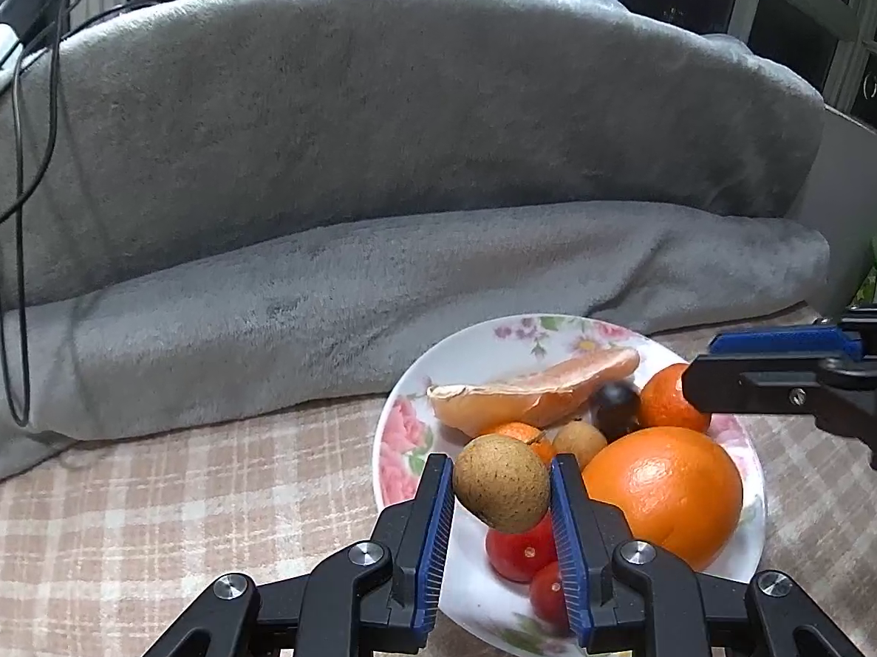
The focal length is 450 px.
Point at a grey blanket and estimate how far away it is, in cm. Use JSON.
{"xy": [274, 115], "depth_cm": 16.8}
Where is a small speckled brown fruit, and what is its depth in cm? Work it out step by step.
Position in the image: (500, 478)
Endpoints: (463, 449), (544, 515)
Apparent span = sqrt((544 - 463)^2 + (515 - 449)^2) = 104 px
True span: about 2.7 cm
Distance = focal length * true span / apparent span = 450 * 2.7 / 104 = 11.7 cm
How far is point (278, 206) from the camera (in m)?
0.201
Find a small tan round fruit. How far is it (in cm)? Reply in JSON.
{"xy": [578, 438], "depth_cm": 19.3}
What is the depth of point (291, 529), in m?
0.175
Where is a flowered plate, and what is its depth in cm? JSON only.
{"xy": [479, 602], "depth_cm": 14.3}
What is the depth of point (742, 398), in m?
0.123
